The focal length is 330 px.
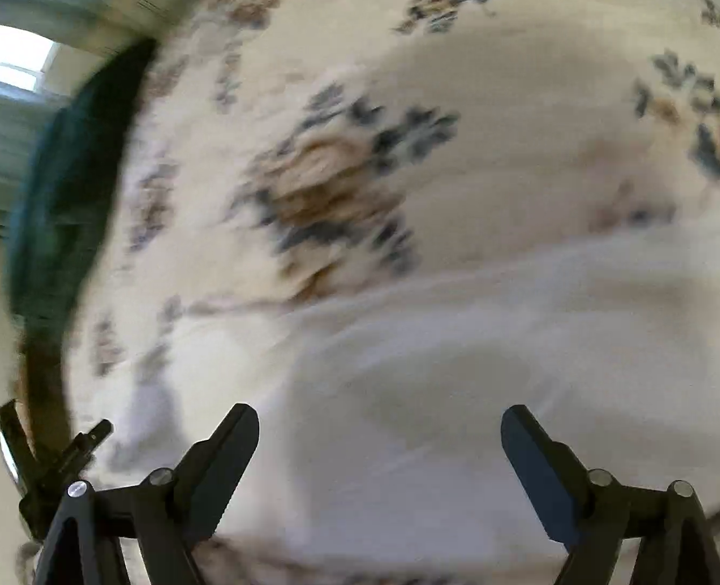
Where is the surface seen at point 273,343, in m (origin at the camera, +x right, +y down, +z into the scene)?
(-0.077, 0.045, 0.286)

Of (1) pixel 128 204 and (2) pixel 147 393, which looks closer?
(2) pixel 147 393

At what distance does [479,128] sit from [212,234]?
0.309 m

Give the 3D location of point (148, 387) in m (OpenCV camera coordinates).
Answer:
(-0.326, 0.138, 0.418)

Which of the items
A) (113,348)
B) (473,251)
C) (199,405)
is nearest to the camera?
(473,251)

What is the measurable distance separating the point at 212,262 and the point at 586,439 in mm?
390

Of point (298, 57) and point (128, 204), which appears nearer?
point (298, 57)

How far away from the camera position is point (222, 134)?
394 mm

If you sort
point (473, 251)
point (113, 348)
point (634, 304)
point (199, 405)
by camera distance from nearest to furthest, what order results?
1. point (634, 304)
2. point (473, 251)
3. point (199, 405)
4. point (113, 348)

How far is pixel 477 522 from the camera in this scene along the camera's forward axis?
0.171 m

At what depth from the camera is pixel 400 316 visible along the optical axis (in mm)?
229

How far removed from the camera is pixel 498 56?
21.6 cm

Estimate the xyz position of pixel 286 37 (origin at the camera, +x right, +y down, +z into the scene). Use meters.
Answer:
(-0.110, -0.368, 0.367)

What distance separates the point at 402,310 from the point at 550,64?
0.242 m

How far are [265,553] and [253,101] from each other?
531mm

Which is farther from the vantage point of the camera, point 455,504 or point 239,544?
point 239,544

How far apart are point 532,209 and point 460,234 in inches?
2.08

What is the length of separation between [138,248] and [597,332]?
2.128 ft

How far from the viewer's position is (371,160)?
26.3 cm

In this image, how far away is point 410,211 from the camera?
23.7 centimetres

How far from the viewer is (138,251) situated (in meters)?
0.498

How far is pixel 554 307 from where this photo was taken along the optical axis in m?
0.177

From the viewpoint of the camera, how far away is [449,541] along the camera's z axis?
0.176 meters
